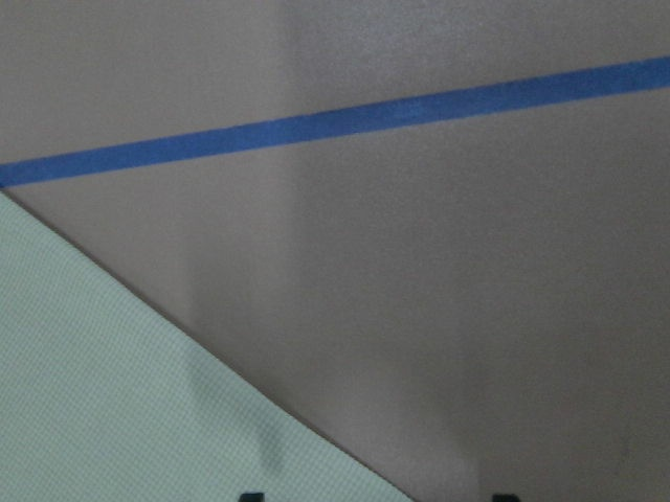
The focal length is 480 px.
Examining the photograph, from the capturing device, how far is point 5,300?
201 millimetres

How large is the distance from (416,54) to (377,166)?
4.2 cm

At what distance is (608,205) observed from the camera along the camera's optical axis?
0.160m

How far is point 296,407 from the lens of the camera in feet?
0.584

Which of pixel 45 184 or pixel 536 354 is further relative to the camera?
pixel 45 184

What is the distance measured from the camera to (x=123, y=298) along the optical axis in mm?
189

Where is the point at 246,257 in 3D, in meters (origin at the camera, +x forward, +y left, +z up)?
(0.182, 0.034, -0.003)

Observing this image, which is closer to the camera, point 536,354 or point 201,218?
point 536,354

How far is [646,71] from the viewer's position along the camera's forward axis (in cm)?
15.9

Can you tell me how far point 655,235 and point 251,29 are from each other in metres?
0.160

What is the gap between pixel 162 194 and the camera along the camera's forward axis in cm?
18.9

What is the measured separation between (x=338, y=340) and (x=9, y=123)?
0.165 m

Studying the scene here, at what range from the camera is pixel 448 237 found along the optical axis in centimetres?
16.9

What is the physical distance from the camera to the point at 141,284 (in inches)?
7.50

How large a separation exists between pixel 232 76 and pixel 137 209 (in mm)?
64

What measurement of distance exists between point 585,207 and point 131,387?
0.585ft

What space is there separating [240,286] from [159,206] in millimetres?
45

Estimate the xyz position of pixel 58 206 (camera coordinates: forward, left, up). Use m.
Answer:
(0.198, 0.114, 0.018)

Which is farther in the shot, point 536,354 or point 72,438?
point 72,438

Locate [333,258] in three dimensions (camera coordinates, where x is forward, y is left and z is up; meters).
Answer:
(0.176, 0.001, -0.003)

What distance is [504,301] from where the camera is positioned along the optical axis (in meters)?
0.165
